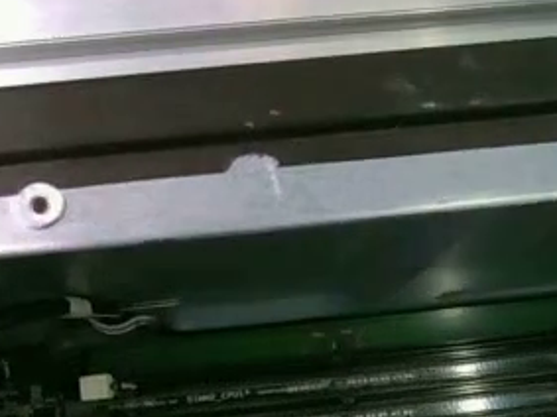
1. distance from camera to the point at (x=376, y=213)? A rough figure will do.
~9 cm
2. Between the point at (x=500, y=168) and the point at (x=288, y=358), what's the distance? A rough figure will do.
~15 cm
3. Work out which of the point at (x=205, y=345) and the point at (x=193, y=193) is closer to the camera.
The point at (x=193, y=193)
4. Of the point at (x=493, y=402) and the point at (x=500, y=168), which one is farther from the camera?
The point at (x=493, y=402)
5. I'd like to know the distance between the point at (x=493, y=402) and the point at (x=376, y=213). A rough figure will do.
~16 cm
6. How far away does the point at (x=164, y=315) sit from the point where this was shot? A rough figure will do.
~21 cm
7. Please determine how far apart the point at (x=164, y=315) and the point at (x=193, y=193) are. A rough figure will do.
~13 cm
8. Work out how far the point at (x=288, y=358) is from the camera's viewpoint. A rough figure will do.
~23 cm
